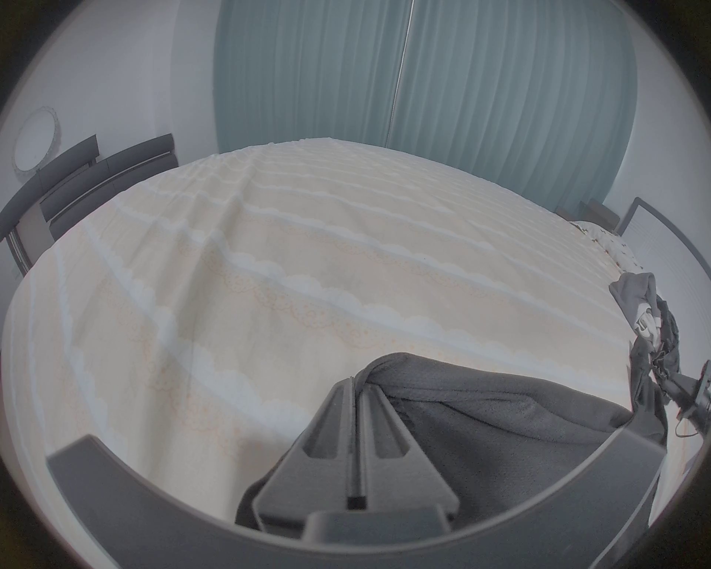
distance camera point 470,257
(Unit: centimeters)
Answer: About 17.8 cm from the camera.
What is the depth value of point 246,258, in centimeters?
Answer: It's 13.3 cm away.
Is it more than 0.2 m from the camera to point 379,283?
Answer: Nope
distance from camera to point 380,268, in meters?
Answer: 0.149 m, roughly.
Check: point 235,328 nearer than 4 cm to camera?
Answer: Nope
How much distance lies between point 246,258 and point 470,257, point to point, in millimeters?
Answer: I get 206 mm.
